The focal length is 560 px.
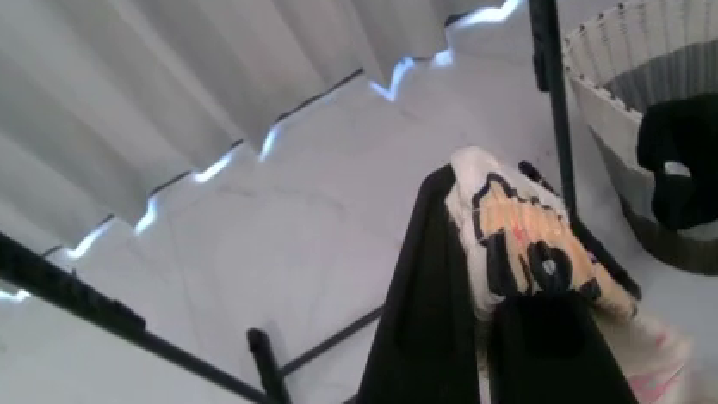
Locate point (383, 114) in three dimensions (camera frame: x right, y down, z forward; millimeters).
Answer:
(72, -247, 1579)

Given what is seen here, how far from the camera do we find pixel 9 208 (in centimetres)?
157.6

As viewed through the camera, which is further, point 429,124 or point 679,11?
point 429,124

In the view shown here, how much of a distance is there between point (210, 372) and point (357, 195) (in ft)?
2.04

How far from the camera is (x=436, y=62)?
1623 mm

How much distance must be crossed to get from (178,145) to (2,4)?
535 mm

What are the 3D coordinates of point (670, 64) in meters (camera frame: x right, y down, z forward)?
(0.575, -0.254, 0.968)

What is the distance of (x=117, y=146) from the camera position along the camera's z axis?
62.59 inches

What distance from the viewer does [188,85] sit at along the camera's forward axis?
149.4 centimetres

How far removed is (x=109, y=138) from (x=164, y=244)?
1.052 feet

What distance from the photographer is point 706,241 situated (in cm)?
91.2

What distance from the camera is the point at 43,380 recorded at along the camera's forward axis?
1474 millimetres

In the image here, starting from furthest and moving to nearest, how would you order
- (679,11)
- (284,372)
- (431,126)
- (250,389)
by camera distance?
(431,126) > (284,372) > (250,389) > (679,11)

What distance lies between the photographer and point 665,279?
1.05m

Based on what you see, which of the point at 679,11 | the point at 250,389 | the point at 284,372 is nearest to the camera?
the point at 679,11

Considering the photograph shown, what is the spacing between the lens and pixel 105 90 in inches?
57.60

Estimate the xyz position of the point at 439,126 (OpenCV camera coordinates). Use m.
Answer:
(0.220, -0.201, 1.482)

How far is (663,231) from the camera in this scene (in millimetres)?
961

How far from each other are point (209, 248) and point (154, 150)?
0.34 m

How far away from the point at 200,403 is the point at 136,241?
56.3 centimetres

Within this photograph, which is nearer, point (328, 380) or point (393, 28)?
point (328, 380)

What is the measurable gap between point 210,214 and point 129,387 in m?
0.48
